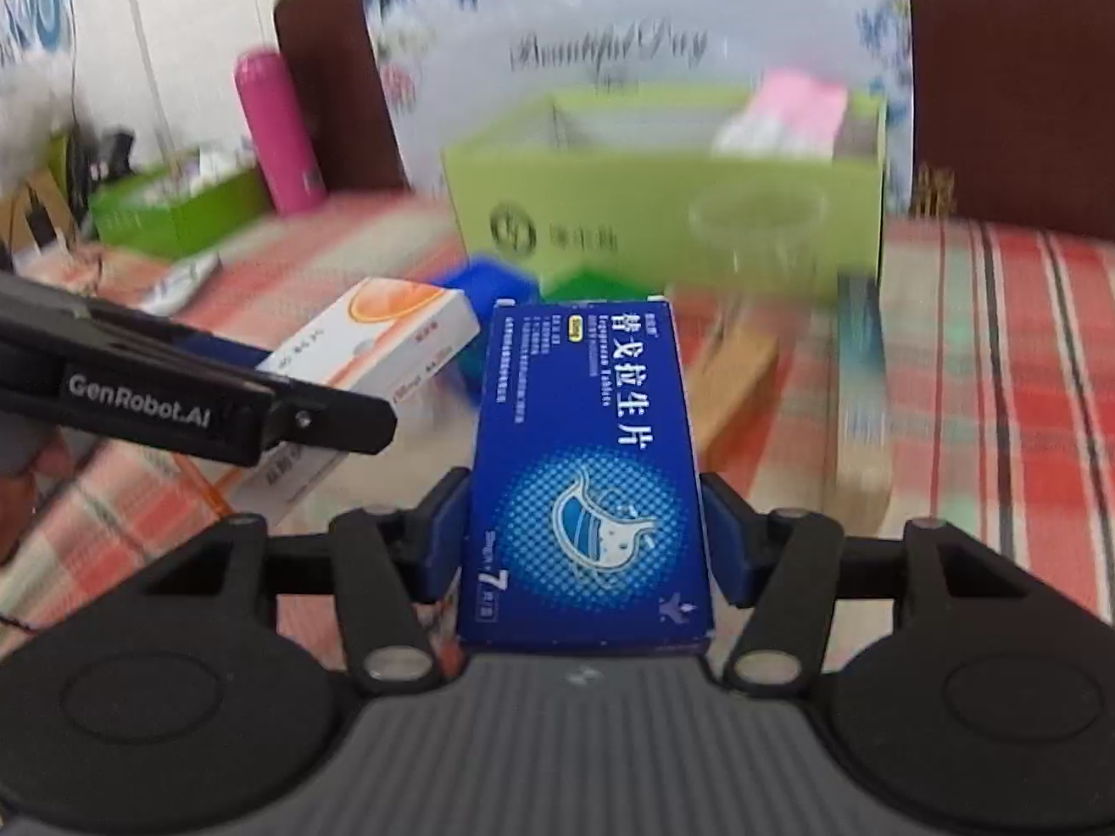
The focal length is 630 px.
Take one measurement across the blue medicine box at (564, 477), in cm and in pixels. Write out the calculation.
Physical span ≈ 4.6 cm
Edge pixels: (472, 480), (695, 473)
Span in the image = √((695 − 472)² + (480 − 473)²) = 223 px
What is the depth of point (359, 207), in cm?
62.8
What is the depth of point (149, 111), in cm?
83.7
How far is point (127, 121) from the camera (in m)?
0.879
